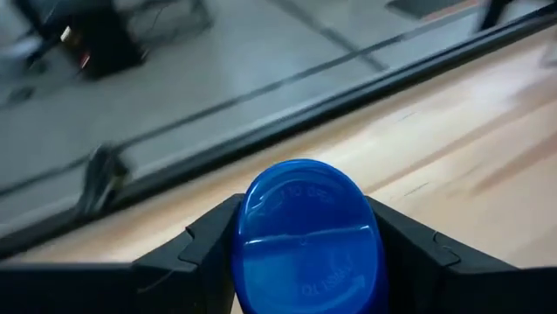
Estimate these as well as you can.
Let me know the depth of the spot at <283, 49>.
roughly 218.1 centimetres
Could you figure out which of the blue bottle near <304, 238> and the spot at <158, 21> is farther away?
the spot at <158, 21>
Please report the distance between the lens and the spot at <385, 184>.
roughly 25.2 centimetres
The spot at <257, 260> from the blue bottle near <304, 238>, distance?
roughly 1.4 centimetres
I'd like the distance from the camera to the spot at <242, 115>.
roughly 169.1 centimetres
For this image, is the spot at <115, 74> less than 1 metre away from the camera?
nope
